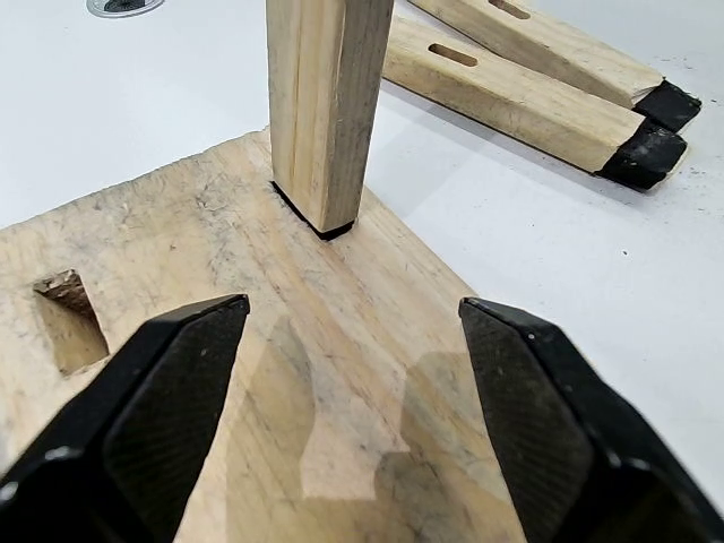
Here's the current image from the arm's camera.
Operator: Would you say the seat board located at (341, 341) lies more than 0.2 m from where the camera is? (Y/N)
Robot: N
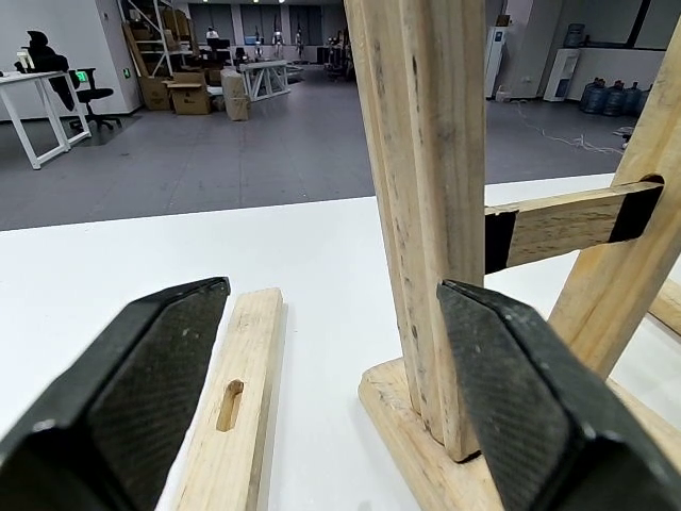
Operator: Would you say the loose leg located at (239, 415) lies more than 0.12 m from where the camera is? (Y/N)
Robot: Y
